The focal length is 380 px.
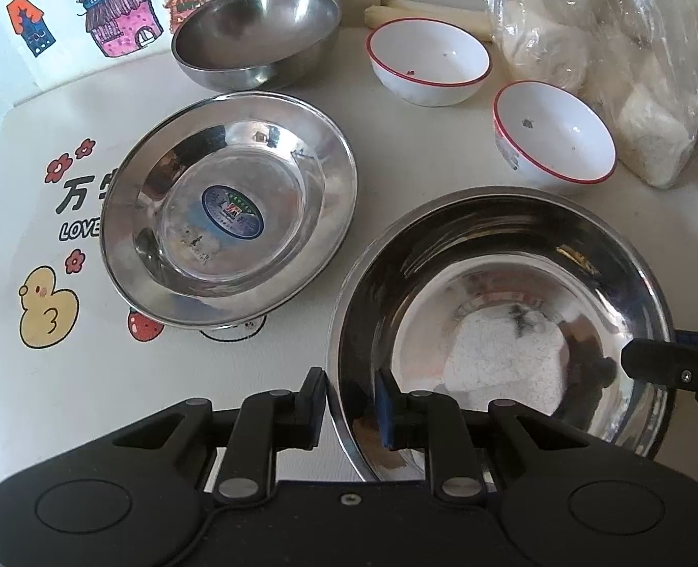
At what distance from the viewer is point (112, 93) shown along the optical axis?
0.900 feet

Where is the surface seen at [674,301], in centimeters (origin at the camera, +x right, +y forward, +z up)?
(23.0, 19.6, -1.2)

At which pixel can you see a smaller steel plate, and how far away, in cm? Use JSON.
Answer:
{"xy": [229, 205], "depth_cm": 22.7}

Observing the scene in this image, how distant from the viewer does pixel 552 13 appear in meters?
0.184

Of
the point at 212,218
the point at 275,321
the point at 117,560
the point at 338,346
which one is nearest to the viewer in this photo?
the point at 117,560

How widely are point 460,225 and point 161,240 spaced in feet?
0.575

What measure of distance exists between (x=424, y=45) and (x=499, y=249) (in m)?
0.188

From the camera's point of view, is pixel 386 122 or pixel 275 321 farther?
pixel 386 122

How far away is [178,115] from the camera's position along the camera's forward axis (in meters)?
0.224

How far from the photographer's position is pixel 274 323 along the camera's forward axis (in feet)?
0.658

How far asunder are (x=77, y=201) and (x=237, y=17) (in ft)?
0.629

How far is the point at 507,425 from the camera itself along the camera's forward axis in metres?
0.081

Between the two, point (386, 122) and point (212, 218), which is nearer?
point (212, 218)

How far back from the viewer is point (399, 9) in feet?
0.877

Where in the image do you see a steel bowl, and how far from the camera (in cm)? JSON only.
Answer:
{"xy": [255, 38], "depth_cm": 24.8}

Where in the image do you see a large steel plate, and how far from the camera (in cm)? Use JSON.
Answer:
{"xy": [499, 292], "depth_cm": 18.0}

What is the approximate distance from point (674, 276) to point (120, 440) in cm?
32.1

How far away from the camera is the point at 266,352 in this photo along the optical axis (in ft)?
0.640

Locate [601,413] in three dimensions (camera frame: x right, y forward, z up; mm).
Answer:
(128, 155, -66)

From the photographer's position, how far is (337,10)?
0.225 metres
